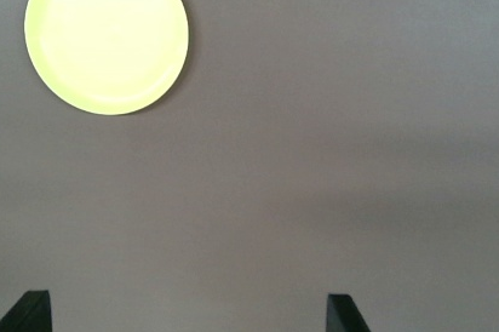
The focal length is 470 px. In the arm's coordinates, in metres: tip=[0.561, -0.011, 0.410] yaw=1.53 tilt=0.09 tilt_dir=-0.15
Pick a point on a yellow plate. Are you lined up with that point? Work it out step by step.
Yellow plate: pixel (107, 30)
Spot straight below the gripper: (215, 116)
Offset right in the image: about -0.123 m
Offset up in the image: about 0.102 m
Image right, in the arm's axes = (cos(yaw), sin(yaw)) = (cos(1.53), sin(1.53)) = (0.041, 0.999)
Image up, in the arm's axes = (-sin(yaw), cos(yaw)) = (-0.999, 0.041)
Move = offset right * image right + offset up * image up = -0.123 * (0.041, 0.999) + 0.102 * (-0.999, 0.041) = (-0.107, -0.119) m
Goal = tip + move = (0.561, -0.011) + (-0.107, -0.119) = (0.454, -0.130) m
Distance to move = sqrt((-0.107)^2 + (-0.119)^2) = 0.160 m
Lined up (within 0.02 m)? 0.160 >= 0.02, so no
